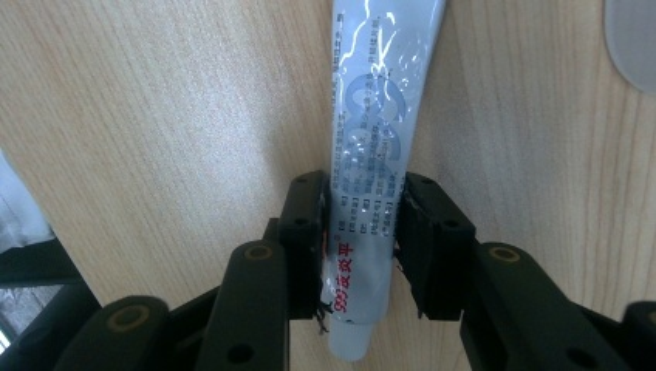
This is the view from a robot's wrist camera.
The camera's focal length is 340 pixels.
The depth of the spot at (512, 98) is 99 mm.
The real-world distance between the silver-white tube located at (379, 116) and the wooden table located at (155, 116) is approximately 66 mm.
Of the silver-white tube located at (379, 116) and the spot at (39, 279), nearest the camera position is the silver-white tube located at (379, 116).
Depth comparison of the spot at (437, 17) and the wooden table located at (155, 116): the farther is the wooden table located at (155, 116).
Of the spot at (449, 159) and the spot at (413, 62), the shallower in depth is the spot at (413, 62).
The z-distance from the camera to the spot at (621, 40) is 93 mm.
